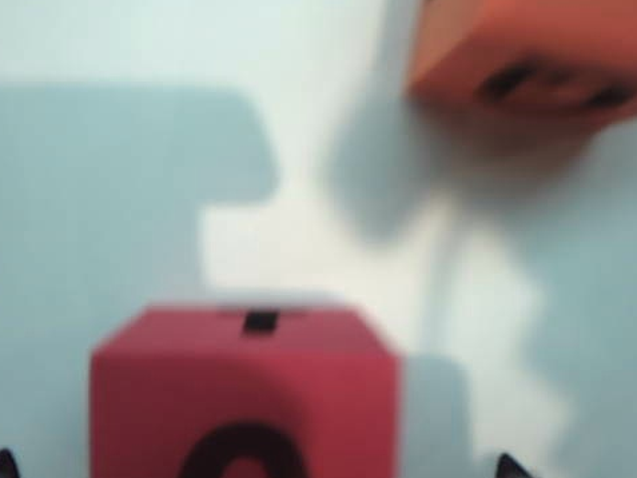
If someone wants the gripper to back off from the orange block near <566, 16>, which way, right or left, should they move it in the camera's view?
Left.
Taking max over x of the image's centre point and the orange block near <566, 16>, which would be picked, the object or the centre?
The object.
